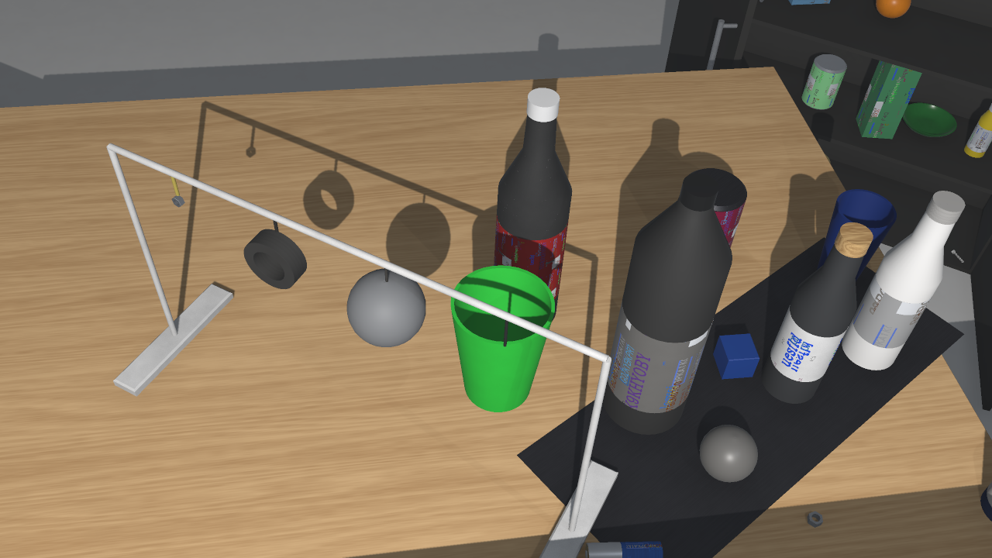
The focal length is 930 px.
**Question:** Along the viewing direction, how far away is the nut near (814, 522)?
**Answer:** 904 mm, roughly.

**Question:** is the cup near (491, 361) more distant from the lens than the bottle near (535, 198)
**Answer:** no

**Question:** What distance separates the spot at pixel (900, 29) from the camera?
**Answer:** About 2006 mm from the camera.

